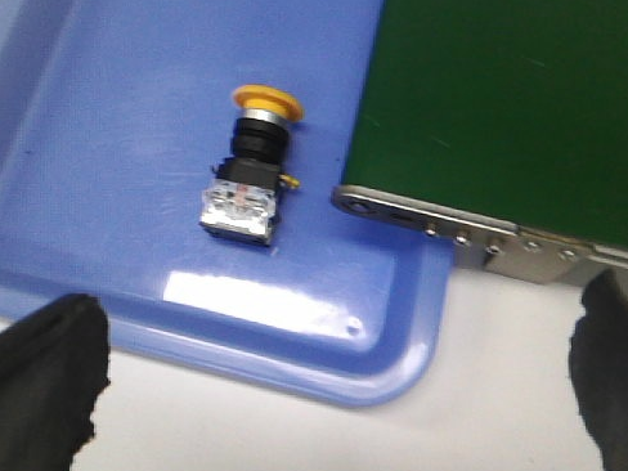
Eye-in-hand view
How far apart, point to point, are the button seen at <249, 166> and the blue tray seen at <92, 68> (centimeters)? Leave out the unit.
12.2

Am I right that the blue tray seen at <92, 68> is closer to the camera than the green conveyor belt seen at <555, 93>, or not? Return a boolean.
false

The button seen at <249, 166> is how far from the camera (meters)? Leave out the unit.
0.313

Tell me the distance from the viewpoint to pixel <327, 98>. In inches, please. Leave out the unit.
14.0

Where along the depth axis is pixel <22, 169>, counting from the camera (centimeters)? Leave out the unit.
34.7

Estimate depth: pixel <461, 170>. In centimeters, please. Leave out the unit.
27.2

